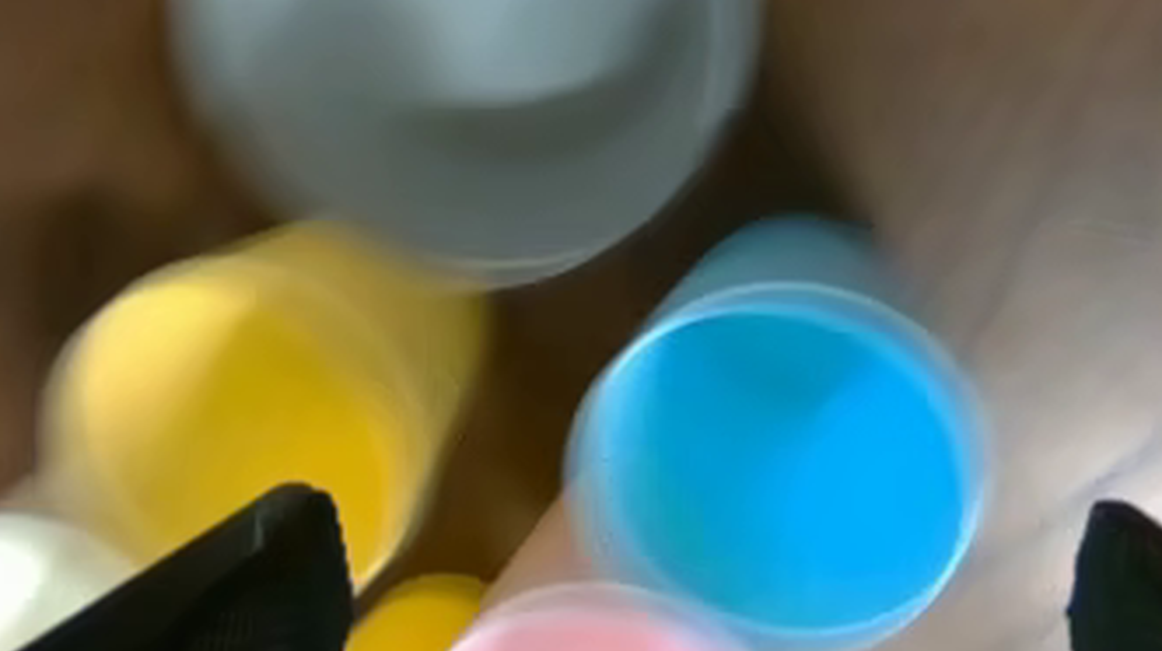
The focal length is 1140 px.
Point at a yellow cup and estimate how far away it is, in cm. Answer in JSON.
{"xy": [271, 369], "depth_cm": 22.9}
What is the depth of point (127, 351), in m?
0.23
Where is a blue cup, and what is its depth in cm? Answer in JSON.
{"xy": [778, 442], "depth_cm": 23.6}
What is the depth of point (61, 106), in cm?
30.6
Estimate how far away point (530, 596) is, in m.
0.24
